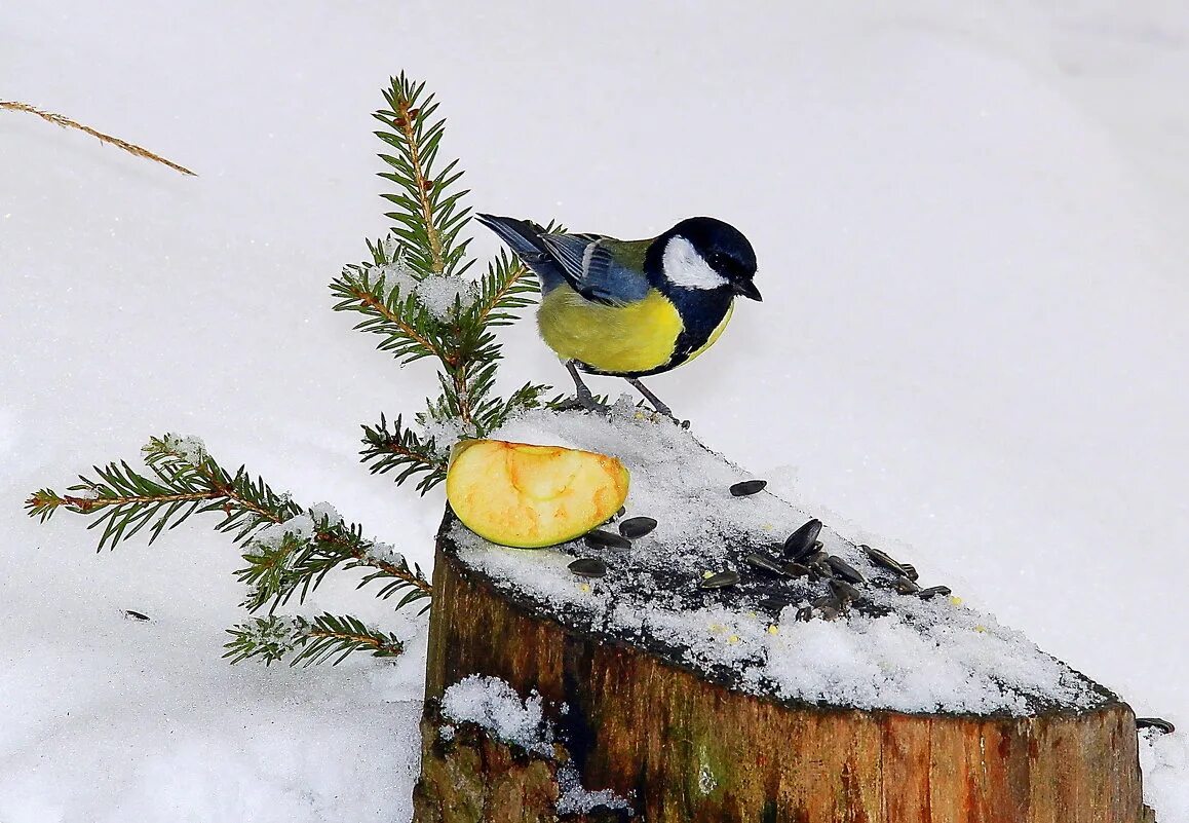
Q1. What's the distance to the apple slice located at x=532, y=490 from the camera position, in millimeters?
A1. The depth is 604 mm.

Q2. How long is it, the spruce branch located at x=242, y=513, in millimeters?
A2. Looks like 151 mm.

Q3. What length does the apple slice located at x=532, y=490 have, in millimeters?
A3. I'd put the apple slice located at x=532, y=490 at 60 mm.

Q4. From the camera, how far is the spruce branch located at x=242, y=513, in millimeters?
A4. Close to 687 mm.

